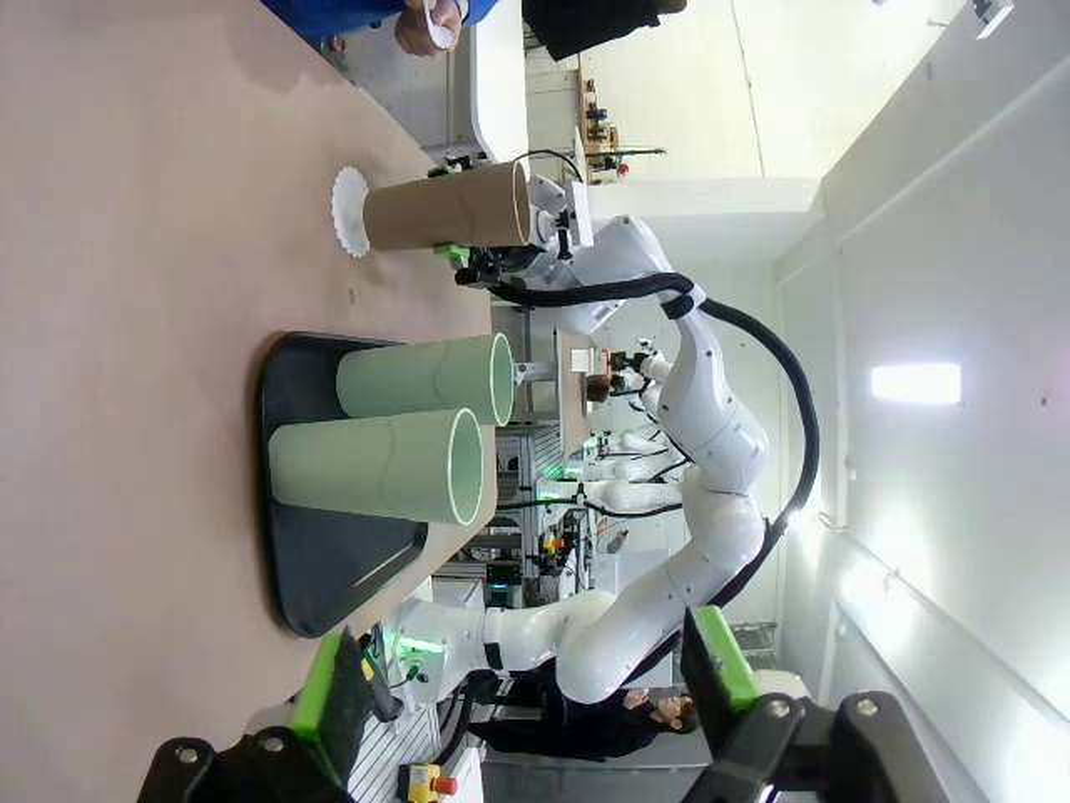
How long is the pale mint-green tapered tumbler at 413,464 in reality?
It comes to about 6.7 in.

how wide is the pale mint-green tapered tumbler at 413,464, more than 4.3 in? Write 1 for yes and 0 for no.
0

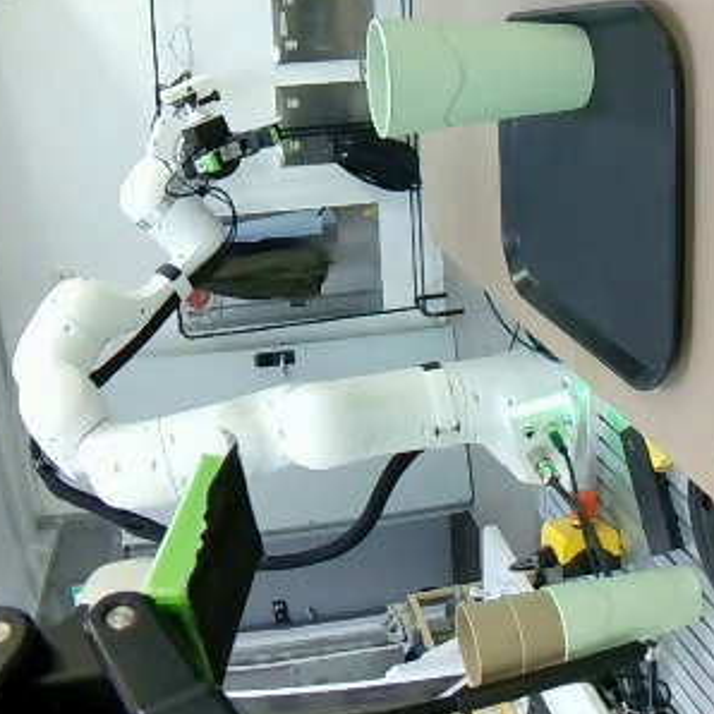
How long is the cup at 439,77 in reality?
It comes to about 6.7 in.

how wide is the cup at 439,77, more than 3.7 in? Write 1 for yes and 0 for no.
0

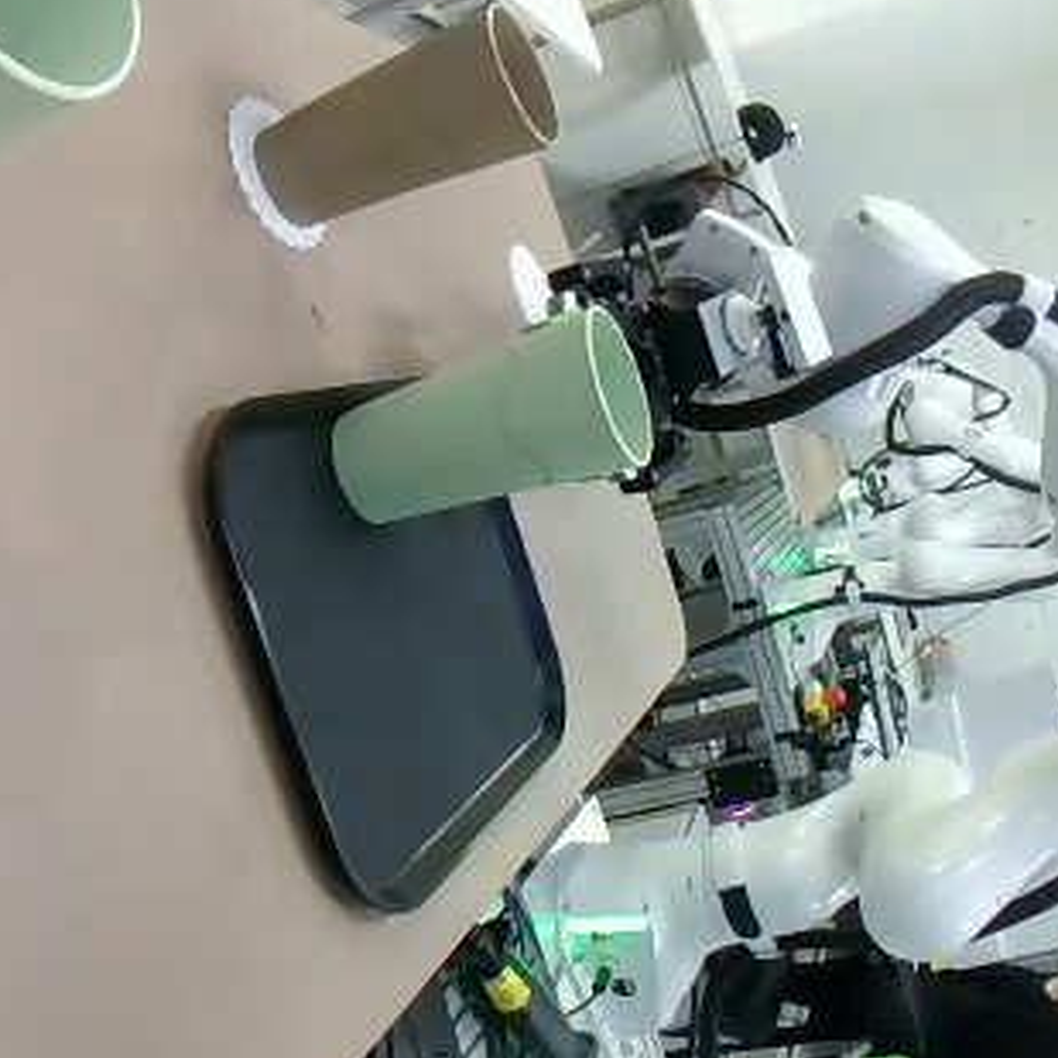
How long is the pale green cup at 549,409 in reality?
It comes to about 6.6 in.

how wide is the pale green cup at 549,409, more than 5.7 in? Write 1 for yes and 0 for no.
0

